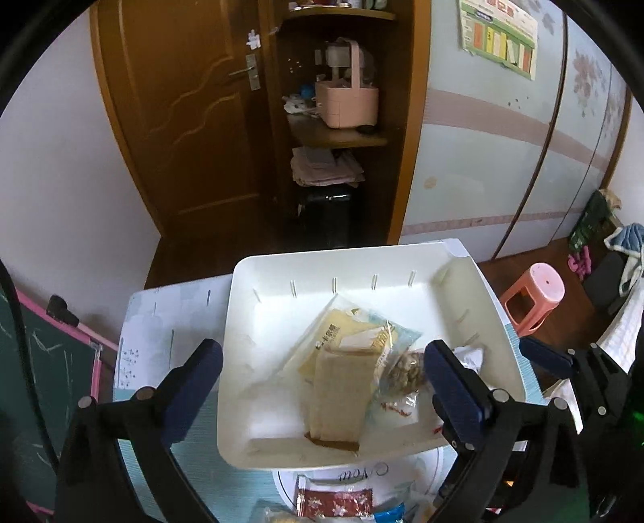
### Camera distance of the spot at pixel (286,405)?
about 26.9 centimetres

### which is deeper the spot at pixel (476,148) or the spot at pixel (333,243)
the spot at pixel (333,243)

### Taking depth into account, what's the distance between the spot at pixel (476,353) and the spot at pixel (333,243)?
about 102.4 centimetres

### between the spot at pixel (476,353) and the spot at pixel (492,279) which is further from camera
the spot at pixel (492,279)

